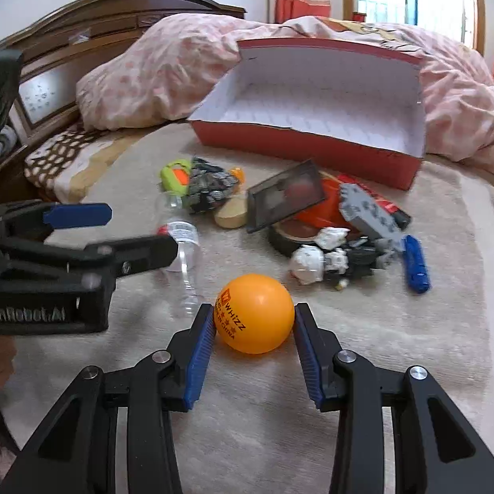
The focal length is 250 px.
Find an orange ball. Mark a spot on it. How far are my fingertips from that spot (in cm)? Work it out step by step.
Where the fingertips would meet: pixel (257, 315), depth ≈ 12.9 cm
Orange ball: pixel (254, 313), depth ≈ 10.0 cm
Forward = object depth − fingertip depth = 10.0 − 12.9 = -2.9 cm
Right of the fingertips ≈ -0.2 cm
Down from the fingertips ≈ -0.9 cm
Total distance = √(forward² + right² + down²) = √((-2.9)² + (-0.2)² + (-0.9)²) = 3.0 cm
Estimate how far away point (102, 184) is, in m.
0.28
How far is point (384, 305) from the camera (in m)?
0.14
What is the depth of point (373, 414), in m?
0.05
